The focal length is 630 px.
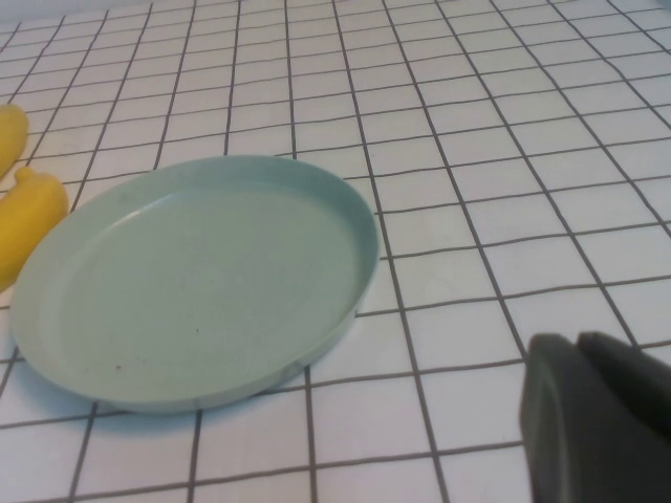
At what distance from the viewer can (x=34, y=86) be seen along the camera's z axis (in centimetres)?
58.3

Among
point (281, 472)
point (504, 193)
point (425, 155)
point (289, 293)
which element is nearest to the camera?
point (281, 472)

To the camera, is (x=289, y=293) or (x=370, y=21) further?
(x=370, y=21)

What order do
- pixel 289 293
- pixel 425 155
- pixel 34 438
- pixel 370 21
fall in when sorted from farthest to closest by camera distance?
pixel 370 21 > pixel 425 155 > pixel 289 293 > pixel 34 438

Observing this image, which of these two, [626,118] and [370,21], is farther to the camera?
[370,21]

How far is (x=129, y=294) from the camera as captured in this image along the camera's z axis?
0.34m

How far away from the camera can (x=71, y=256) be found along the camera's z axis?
36.5cm

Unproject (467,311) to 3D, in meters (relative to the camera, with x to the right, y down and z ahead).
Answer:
(0.064, 0.023, 0.307)

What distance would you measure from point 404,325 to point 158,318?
0.12 metres

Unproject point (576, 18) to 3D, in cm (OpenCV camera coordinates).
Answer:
(21.2, -21.6, 56.1)

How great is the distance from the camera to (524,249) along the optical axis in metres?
0.34

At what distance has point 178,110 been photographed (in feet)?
1.68

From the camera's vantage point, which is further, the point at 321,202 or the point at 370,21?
the point at 370,21

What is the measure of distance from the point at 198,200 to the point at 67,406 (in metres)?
0.16

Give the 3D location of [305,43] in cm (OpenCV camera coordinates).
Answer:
(-2.6, -20.4, 58.8)

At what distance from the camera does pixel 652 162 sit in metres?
0.38

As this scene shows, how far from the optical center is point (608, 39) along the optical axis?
0.52 meters

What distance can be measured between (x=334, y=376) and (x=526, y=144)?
0.22 meters

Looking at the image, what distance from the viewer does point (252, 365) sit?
0.29 metres

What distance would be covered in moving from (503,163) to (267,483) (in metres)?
0.25

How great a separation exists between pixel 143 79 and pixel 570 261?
412 mm

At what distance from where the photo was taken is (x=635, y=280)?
311 mm

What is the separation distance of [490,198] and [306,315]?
137mm
